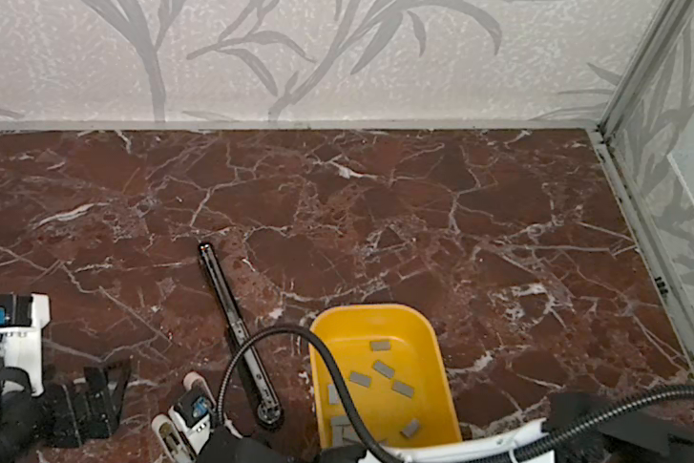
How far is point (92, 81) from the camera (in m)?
1.210
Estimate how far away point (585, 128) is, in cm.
126.5
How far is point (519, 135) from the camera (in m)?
1.243
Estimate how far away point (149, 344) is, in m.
0.974
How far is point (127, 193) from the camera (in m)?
1.152
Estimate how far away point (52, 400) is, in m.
0.629
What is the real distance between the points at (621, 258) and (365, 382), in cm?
46.5
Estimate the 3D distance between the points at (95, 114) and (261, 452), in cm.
79.1
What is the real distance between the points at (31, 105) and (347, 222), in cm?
59.2
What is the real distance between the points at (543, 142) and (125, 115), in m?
0.738
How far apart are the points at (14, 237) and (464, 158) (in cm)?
75.1
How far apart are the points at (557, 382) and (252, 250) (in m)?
0.460
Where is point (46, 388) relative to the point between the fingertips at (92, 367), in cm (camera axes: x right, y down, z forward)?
-1.8, -0.8, -10.4
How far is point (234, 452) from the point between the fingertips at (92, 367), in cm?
19.1
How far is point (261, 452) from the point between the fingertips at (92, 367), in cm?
20.9
